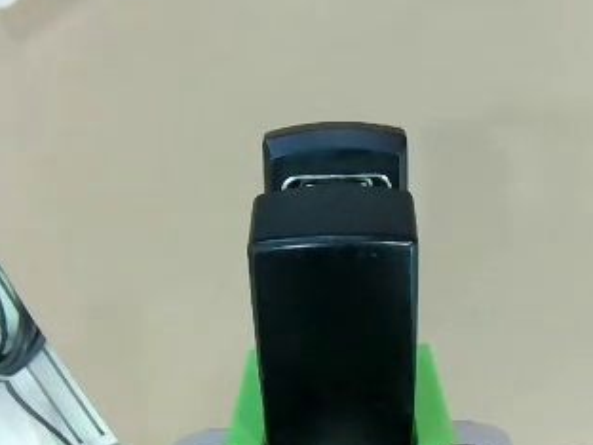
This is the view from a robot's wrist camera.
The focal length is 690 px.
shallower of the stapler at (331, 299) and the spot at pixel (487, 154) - The stapler at (331, 299).
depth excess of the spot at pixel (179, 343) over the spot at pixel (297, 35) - 7 centimetres.
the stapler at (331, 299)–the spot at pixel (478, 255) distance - 31 centimetres.
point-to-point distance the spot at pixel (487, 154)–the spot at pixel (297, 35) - 13 centimetres.
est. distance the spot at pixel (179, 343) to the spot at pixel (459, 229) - 19 centimetres.
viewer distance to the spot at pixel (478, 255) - 39 centimetres.
